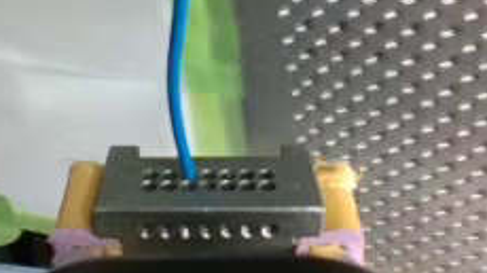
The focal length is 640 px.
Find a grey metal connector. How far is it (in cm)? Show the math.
Position in the image: (206, 210)
Endpoints: (96, 201), (320, 201)
Apparent span = 320 - 96 = 224 px
True span: about 4.1 cm
Depth = focal length * true span / apparent span = 640 * 4.1 / 224 = 11.7 cm
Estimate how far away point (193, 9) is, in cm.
39.6
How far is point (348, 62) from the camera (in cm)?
37.6
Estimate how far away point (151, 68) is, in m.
0.445
